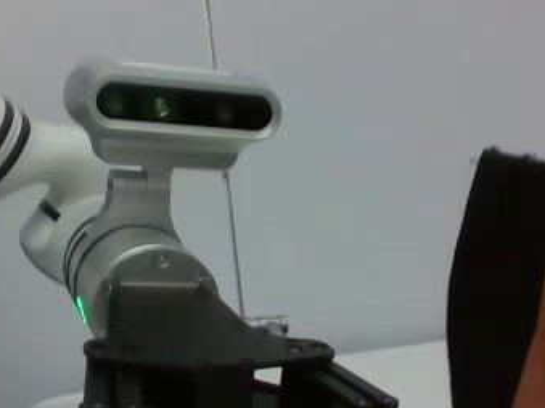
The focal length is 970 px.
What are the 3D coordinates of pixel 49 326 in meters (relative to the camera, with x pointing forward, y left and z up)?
(0.794, 0.185, -0.102)

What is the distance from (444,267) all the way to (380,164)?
11.1 centimetres

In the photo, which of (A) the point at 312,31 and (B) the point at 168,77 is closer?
(B) the point at 168,77

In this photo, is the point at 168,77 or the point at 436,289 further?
the point at 436,289

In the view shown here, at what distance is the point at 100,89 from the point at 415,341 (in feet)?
1.757

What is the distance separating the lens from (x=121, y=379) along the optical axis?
14.17 inches

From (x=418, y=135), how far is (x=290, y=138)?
0.115 metres

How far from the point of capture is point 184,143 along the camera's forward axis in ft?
1.456

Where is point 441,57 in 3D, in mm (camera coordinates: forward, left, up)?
(855, -145, 126)

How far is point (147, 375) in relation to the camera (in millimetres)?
366

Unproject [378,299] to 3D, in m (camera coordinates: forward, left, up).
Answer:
(0.866, -0.094, -0.085)

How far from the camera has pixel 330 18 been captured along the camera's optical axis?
0.830m

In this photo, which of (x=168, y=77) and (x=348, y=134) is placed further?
(x=348, y=134)

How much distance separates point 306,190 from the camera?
0.840 m

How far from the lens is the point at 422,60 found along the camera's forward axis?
2.793ft

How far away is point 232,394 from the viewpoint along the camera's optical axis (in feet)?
1.206

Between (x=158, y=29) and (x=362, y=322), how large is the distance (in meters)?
0.309

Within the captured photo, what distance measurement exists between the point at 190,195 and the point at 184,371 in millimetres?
461

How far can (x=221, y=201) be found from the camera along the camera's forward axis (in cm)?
82.3

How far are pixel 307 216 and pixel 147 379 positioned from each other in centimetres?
48.6

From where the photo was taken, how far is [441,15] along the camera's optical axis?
85.1 cm
